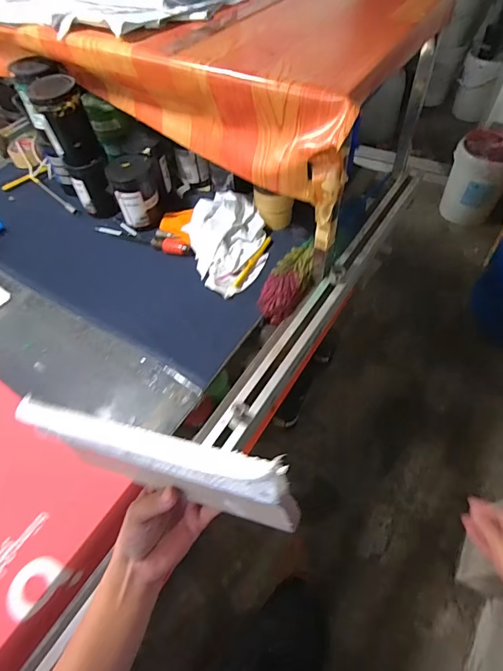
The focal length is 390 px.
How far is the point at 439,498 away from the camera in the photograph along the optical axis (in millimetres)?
1341

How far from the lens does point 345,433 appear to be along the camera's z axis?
1539mm

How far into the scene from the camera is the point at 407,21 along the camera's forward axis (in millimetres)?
691

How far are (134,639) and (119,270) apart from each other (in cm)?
78.3

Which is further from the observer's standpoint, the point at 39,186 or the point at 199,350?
the point at 39,186

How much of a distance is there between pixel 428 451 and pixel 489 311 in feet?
1.943

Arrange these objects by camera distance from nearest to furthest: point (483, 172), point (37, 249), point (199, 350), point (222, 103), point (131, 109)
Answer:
1. point (222, 103)
2. point (199, 350)
3. point (131, 109)
4. point (37, 249)
5. point (483, 172)

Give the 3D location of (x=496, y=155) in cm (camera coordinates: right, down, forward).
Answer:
(113.0, -82.9, 179.6)

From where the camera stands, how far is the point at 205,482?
0.994 ft

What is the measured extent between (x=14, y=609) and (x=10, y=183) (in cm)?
117.7

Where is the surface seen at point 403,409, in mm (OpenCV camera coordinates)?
(608, 296, 1558)

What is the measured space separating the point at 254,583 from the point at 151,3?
1.562 meters

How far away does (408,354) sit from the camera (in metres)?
1.699

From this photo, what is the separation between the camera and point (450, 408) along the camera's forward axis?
59.58 inches

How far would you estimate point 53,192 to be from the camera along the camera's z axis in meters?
1.177

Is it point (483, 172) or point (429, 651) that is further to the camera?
point (483, 172)

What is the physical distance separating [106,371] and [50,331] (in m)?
0.191

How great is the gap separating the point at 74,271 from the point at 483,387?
1499mm

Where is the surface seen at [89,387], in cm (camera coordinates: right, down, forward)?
(-33.0, 10.5, 79.1)

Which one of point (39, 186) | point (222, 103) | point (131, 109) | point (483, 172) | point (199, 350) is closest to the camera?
point (222, 103)

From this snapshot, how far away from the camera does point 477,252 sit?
76.16 inches

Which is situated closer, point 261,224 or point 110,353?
point 110,353

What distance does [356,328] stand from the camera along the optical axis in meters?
1.761
